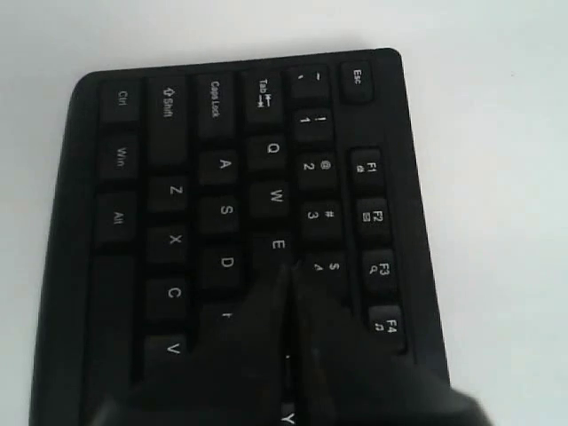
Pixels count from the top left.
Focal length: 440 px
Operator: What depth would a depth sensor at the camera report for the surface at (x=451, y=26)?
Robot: 20.3 cm.
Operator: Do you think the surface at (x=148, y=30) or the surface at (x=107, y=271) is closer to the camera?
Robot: The surface at (x=107, y=271).
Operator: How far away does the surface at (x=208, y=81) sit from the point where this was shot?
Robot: 17.5 cm.
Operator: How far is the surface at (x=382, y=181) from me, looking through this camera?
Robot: 16.3 cm.
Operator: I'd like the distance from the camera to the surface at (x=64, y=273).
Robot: 16.2 cm.
